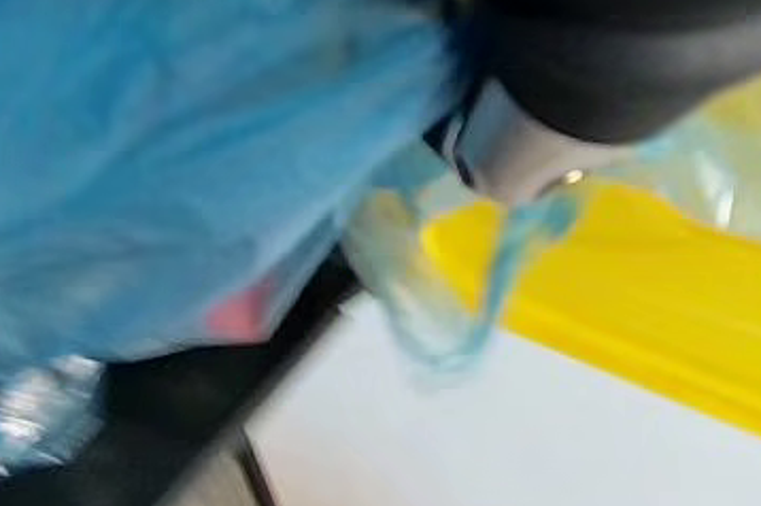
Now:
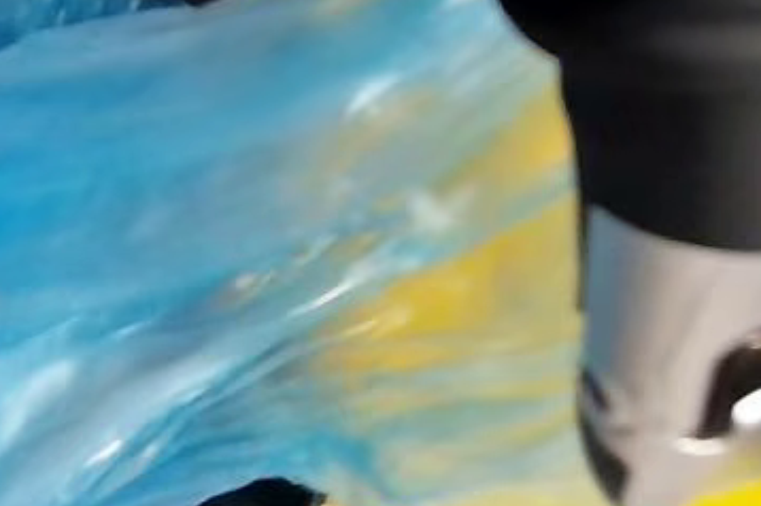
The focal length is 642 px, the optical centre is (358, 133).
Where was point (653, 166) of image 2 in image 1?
on the gripper
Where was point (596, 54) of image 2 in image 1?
on the gripper
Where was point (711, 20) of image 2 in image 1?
on the gripper
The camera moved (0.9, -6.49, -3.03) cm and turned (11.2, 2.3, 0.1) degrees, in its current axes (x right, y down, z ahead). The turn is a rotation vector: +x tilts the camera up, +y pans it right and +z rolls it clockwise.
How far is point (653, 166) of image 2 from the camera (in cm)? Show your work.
In image 1: it moves with the camera, so can't triangulate
Estimated depth ≈ 6.8 cm
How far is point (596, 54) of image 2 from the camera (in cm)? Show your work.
In image 1: it moves with the camera, so can't triangulate
Estimated depth ≈ 6.0 cm
